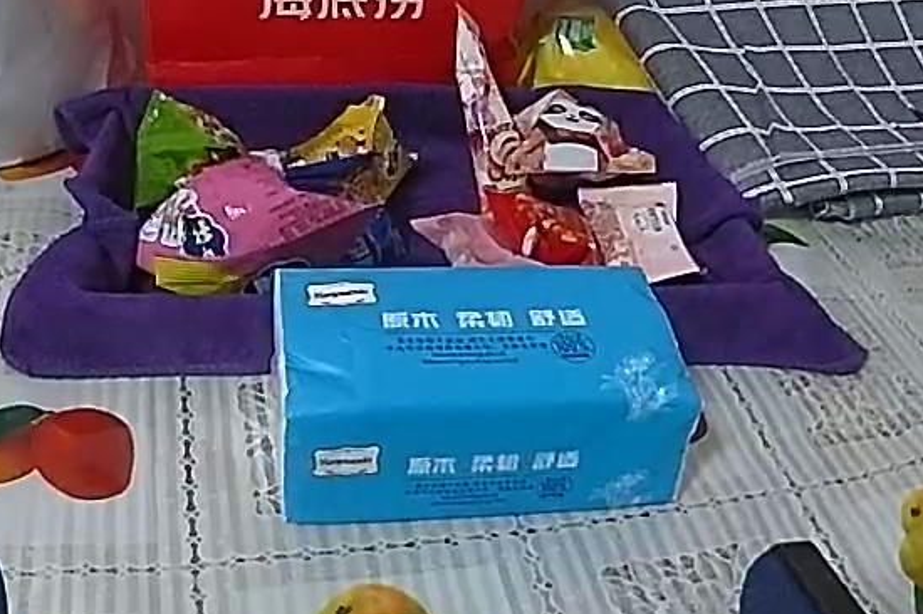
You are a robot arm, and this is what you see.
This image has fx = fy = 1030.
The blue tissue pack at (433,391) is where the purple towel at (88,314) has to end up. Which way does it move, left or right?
Right.
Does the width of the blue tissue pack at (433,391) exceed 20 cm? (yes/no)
No.
